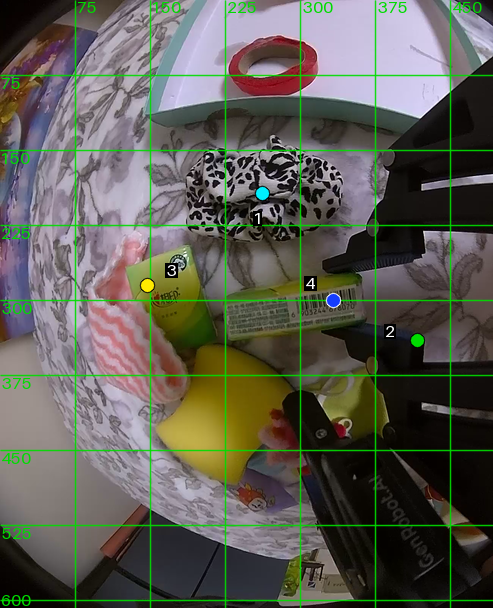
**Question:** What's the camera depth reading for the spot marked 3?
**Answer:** Roughly 13.2 centimeters

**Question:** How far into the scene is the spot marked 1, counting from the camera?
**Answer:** Roughly 9.6 centimeters

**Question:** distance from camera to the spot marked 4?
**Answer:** Roughly 9.2 centimeters

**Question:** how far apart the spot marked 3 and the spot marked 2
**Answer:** Roughly 14.2 centimeters

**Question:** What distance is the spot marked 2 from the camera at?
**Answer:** Roughly 6.3 centimeters

